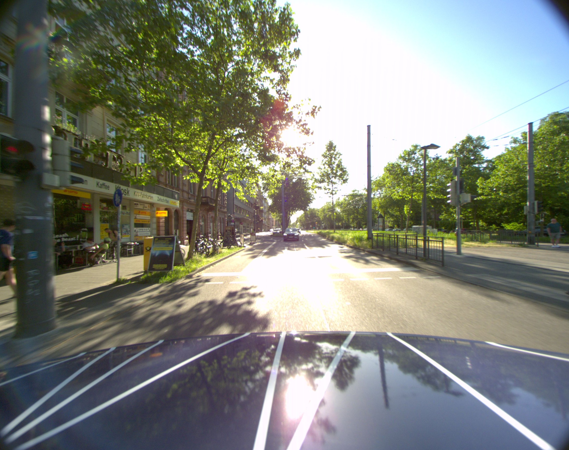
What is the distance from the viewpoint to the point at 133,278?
24.9 feet

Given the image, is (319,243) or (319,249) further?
(319,243)

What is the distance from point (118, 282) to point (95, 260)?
10.5 ft

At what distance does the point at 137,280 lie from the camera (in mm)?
7138

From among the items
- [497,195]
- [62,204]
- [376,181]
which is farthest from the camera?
[376,181]

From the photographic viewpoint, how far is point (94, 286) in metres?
6.47

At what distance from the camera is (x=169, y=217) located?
56.5ft

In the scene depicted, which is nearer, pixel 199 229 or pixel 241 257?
pixel 241 257

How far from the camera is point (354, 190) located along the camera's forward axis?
78135mm

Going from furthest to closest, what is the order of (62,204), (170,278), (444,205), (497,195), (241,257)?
(444,205)
(497,195)
(62,204)
(241,257)
(170,278)

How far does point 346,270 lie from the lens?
864 cm

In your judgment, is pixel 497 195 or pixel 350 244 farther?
pixel 497 195

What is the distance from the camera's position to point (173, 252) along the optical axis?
7.18 m

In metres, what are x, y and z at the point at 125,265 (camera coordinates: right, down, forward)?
(-7.73, 1.97, 9.86)

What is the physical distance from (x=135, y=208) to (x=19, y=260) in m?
11.9

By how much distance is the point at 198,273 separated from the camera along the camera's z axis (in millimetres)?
7594

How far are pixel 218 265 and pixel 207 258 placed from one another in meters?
2.92

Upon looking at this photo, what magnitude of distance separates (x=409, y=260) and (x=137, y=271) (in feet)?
38.2

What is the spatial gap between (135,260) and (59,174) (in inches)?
367

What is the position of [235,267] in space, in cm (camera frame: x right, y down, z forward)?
(-218, 189, 897)

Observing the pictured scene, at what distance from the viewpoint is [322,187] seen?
29978mm

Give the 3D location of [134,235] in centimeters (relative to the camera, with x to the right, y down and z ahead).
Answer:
(-958, 65, 1307)

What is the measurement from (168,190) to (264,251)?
942 centimetres
